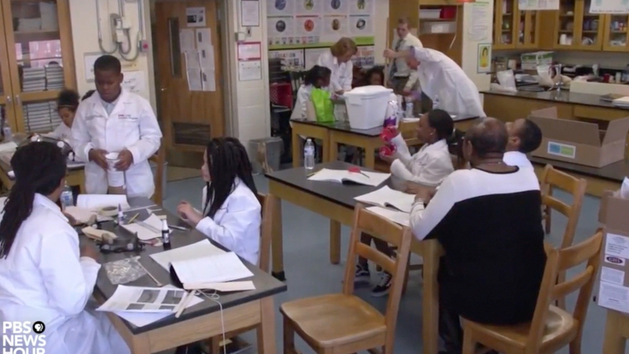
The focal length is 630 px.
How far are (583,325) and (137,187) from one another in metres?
2.40

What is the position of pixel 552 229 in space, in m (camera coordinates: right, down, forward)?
(1.74, 0.38, 4.68)

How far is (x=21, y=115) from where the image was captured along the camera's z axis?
5.26m

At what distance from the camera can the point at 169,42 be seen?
21.8ft

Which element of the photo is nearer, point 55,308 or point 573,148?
point 55,308

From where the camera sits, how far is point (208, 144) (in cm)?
272

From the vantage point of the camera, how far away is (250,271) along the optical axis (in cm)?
222

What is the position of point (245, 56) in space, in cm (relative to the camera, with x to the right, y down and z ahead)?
(-69, -119, 628)

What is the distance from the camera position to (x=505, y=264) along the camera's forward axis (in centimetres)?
239

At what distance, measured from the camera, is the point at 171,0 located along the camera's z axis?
6224mm

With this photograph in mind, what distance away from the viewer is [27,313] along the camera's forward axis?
6.48 feet

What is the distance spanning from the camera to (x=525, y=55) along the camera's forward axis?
7.33 m

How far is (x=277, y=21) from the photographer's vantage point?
6.90 m

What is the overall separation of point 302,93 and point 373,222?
326 centimetres

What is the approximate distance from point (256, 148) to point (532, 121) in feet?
9.96

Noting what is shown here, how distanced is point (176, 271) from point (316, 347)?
1.95 ft

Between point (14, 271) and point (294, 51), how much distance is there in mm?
5512

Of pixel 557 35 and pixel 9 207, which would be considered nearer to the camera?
pixel 9 207

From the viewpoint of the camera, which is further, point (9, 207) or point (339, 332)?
point (339, 332)

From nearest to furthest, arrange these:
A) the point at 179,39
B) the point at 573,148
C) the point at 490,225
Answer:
1. the point at 490,225
2. the point at 573,148
3. the point at 179,39

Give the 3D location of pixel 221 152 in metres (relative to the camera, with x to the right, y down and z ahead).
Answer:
(-0.40, -0.10, 2.68)

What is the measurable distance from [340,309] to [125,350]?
0.85 m

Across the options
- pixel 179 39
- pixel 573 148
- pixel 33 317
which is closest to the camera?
pixel 33 317
